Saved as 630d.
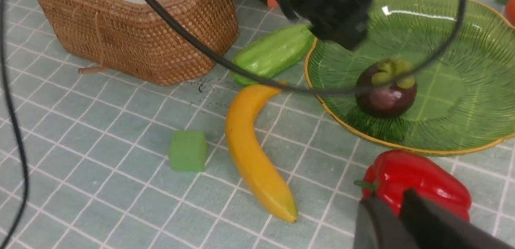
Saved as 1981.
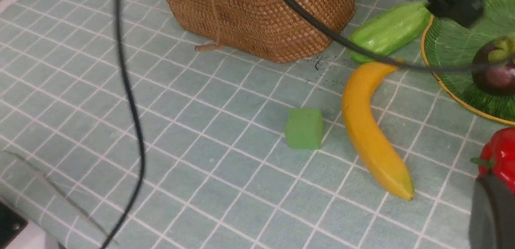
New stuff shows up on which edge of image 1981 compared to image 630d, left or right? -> left
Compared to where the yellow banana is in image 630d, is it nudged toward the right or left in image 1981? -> right
